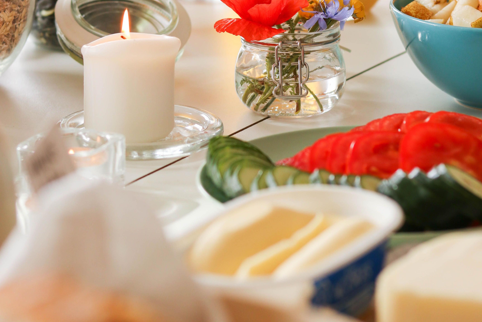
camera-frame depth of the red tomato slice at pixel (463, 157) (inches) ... 28.3
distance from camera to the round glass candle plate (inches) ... 33.0
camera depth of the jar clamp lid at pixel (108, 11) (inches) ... 38.9
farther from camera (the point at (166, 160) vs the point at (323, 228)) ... point at (166, 160)
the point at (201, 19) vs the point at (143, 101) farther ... point at (201, 19)
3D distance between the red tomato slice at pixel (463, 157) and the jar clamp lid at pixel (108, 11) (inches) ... 14.8
